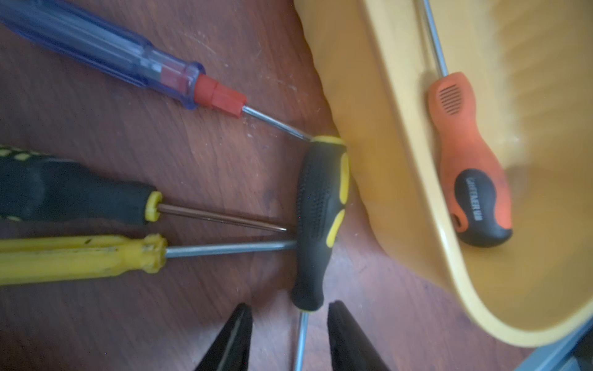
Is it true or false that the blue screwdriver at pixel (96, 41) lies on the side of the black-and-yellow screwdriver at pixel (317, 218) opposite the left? false
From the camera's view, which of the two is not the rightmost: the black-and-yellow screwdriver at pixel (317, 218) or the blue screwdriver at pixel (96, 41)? the blue screwdriver
